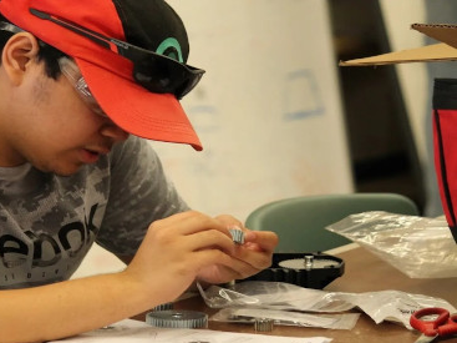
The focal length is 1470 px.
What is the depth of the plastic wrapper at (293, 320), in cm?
161.3
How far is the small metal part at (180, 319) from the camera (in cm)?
159.7
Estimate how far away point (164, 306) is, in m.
1.680
